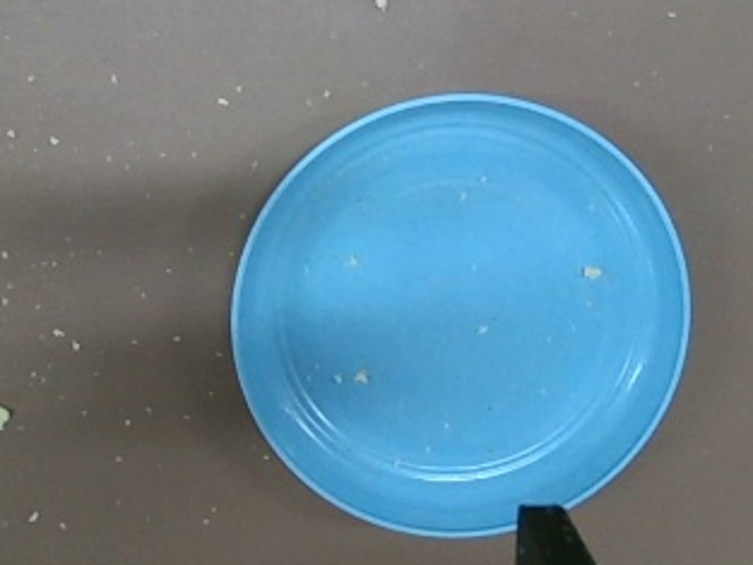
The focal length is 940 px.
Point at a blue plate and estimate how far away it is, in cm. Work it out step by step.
Pixel: (465, 299)
Edge pixels: (300, 476), (622, 154)
Size in the image = sqrt((622 - 300)**2 + (476 - 154)**2) = 455 px
True size ~ 19.8 cm
Depth = focal length * true size / size in the image = 940 * 19.8 / 455 = 40.9 cm
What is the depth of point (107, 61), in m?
0.407
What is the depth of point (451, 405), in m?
0.426
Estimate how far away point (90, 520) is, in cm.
43.4
